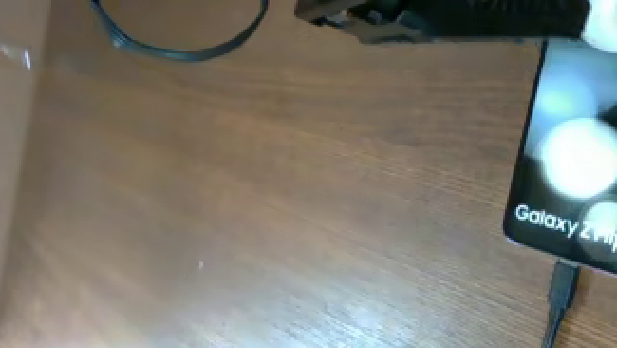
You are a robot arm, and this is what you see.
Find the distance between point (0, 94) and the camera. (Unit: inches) 32.4
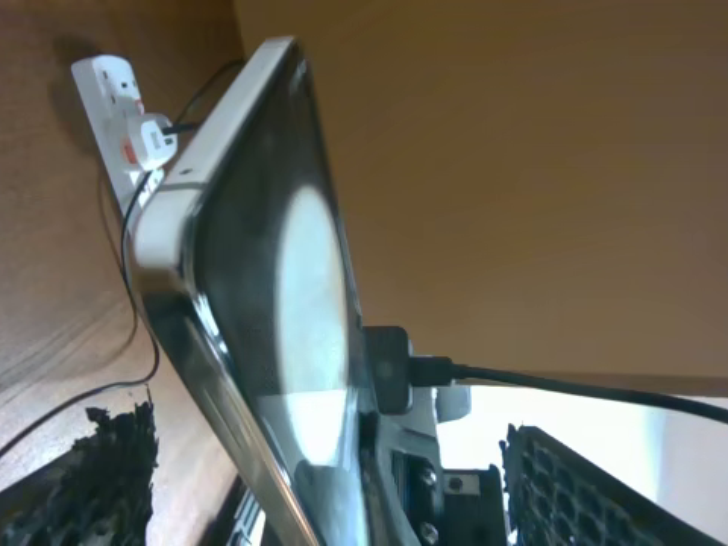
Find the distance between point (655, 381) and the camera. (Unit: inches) 33.2
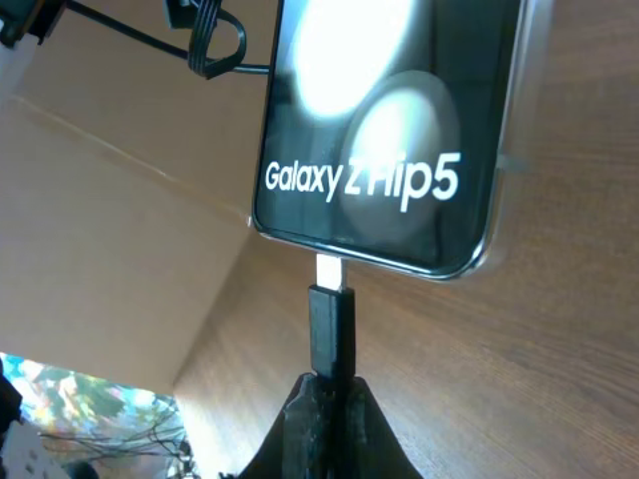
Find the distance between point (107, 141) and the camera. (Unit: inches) 29.8
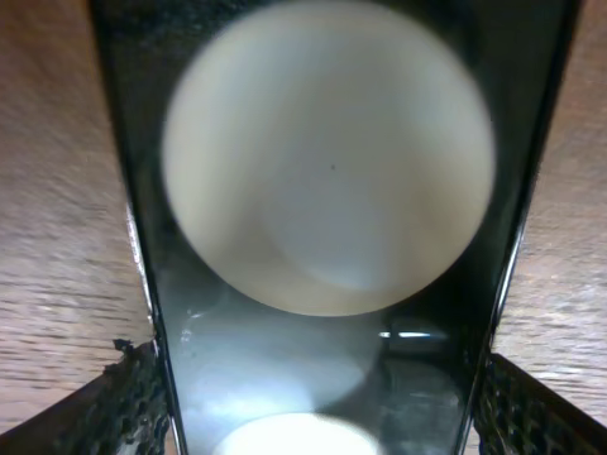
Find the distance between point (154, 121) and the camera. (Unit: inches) 3.0
